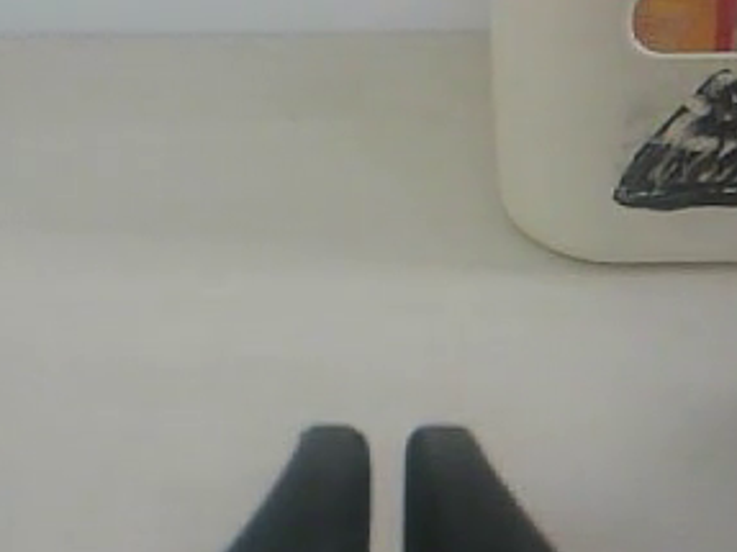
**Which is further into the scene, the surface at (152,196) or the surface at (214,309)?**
The surface at (152,196)

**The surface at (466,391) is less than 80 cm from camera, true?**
Yes

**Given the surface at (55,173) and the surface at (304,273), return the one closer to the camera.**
The surface at (304,273)

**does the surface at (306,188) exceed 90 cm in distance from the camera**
No

